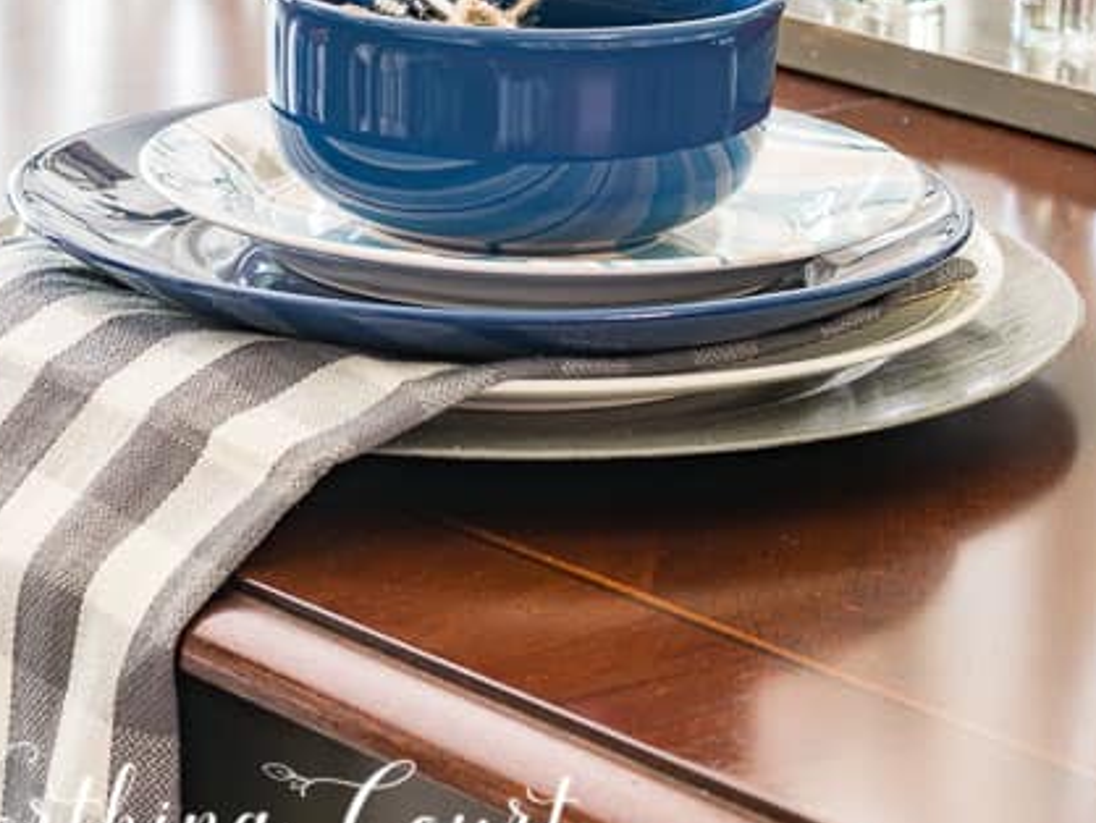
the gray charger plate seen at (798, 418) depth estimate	141.9 cm
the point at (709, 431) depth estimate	141.0 cm
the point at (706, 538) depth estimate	137.9 cm
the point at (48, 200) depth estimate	150.7 cm
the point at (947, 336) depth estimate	148.7 cm
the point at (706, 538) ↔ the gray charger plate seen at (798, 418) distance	5.6 cm
